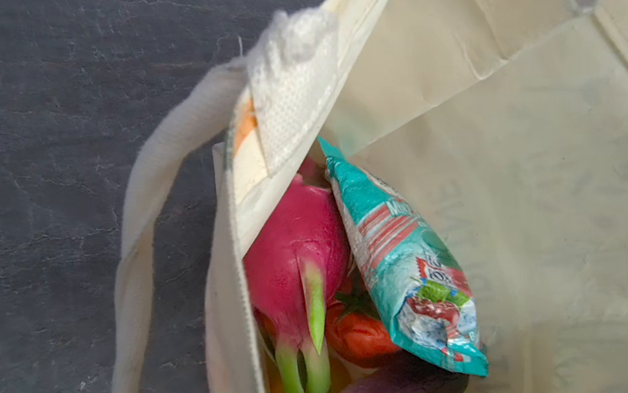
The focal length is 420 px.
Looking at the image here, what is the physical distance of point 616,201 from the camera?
0.255 metres

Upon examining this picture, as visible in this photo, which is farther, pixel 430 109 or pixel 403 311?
pixel 430 109

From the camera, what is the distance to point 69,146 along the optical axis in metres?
0.381

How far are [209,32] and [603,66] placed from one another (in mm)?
436

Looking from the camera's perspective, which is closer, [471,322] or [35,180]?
[471,322]

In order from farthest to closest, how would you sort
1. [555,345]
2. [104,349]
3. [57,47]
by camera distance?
[57,47] > [104,349] > [555,345]

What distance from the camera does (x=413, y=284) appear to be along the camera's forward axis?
0.240m

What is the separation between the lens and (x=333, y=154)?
0.286 metres

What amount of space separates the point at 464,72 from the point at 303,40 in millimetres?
162

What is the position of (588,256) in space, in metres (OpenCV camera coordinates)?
(0.162, 0.036, 0.273)

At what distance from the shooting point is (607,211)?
10.21 inches

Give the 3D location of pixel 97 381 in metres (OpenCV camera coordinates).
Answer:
(-0.180, 0.143, 0.313)

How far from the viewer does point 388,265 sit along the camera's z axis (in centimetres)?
24.8

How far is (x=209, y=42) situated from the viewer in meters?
0.531

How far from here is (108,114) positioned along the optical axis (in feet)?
1.366

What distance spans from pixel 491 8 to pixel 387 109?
0.079 meters

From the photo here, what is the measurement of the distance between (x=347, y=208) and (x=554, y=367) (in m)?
0.160

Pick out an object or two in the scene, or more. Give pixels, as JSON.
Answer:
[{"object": "dragon fruit", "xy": [293, 258]}]
